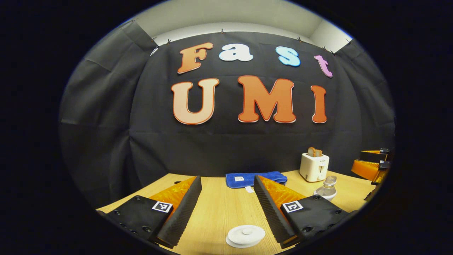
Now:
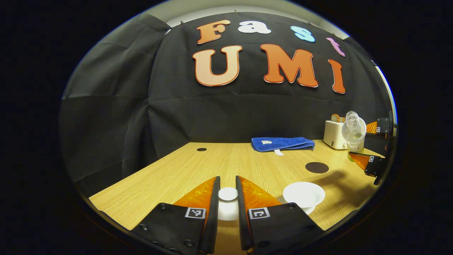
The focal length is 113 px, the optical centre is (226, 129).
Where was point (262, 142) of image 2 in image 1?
[235, 179]
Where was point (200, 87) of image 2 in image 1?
[177, 124]
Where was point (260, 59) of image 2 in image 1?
[236, 94]
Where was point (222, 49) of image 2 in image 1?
[199, 83]
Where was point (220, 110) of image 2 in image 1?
[195, 147]
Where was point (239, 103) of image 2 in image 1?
[213, 141]
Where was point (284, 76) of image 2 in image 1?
[259, 114]
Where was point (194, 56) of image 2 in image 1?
[172, 88]
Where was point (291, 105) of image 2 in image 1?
[265, 142]
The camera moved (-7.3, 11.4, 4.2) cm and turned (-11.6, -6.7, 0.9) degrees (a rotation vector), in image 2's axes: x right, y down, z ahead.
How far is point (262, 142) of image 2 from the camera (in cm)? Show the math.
Same point in image 1: (235, 179)
Lens distortion: too large to triangulate
Depth: about 61.5 cm
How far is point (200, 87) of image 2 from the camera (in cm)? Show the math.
Same point in image 1: (177, 124)
Lens distortion: too large to triangulate
Depth: about 61.4 cm
